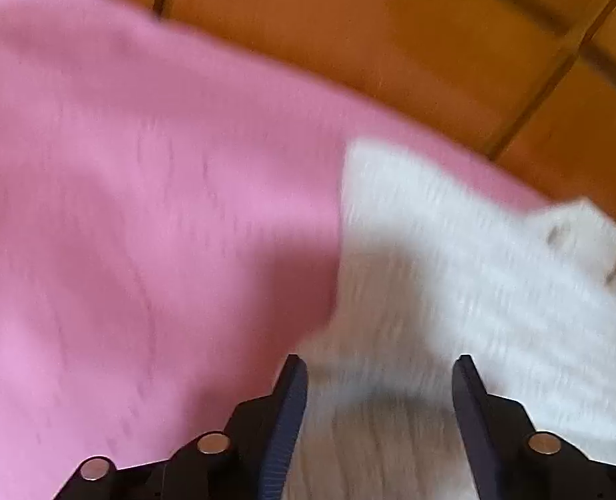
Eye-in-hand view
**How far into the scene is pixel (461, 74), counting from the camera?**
Approximately 13.8 in.

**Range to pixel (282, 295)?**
Approximately 8.3 in.

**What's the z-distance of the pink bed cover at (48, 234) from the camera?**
Approximately 7.3 in.

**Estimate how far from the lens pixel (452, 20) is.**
Approximately 12.4 in.

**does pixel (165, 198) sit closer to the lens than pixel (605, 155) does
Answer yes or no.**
Yes.

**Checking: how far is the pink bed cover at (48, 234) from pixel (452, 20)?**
Approximately 13.9 in.

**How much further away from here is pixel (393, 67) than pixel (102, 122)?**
Approximately 4.7 in.

